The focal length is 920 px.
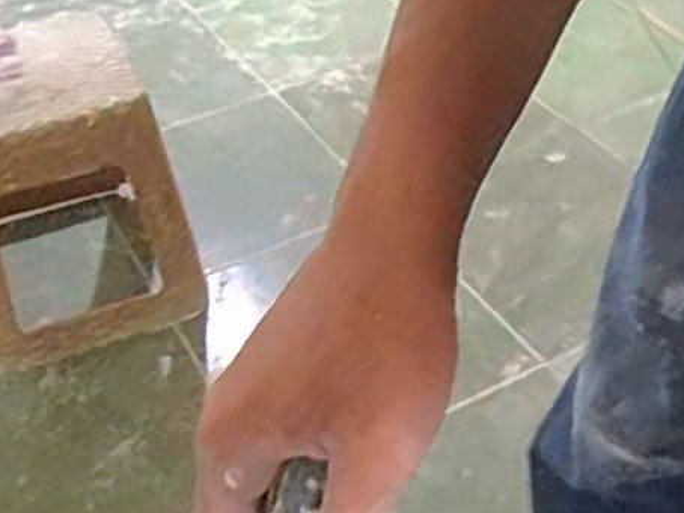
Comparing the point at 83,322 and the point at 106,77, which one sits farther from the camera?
the point at 83,322

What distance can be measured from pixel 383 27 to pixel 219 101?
432 mm

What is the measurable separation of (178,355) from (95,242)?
335 mm

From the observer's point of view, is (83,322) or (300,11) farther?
(300,11)

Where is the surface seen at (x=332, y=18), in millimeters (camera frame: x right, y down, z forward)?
(-23, -553, 2126)

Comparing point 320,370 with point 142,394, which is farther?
point 142,394

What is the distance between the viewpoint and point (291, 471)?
0.300 meters

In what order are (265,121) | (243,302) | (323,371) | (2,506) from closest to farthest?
(323,371)
(2,506)
(243,302)
(265,121)

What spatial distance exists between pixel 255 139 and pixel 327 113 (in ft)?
0.479

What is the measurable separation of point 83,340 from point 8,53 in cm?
41.5

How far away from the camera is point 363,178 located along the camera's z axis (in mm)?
294

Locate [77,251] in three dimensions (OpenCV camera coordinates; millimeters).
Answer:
(-446, -9, 1530)

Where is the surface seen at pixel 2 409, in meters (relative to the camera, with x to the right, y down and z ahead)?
(-0.464, 0.209, 1.242)

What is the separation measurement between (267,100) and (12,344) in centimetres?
76.0

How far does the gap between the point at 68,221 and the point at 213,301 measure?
377 mm

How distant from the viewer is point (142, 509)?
3.658 feet

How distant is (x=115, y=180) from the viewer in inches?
62.54

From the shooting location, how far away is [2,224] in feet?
5.190

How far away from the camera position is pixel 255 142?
1.736 metres

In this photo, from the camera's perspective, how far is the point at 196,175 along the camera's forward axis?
66.36 inches

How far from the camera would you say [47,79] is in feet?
3.900

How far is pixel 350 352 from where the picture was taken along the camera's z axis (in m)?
0.275

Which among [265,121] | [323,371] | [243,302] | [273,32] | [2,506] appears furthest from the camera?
[273,32]
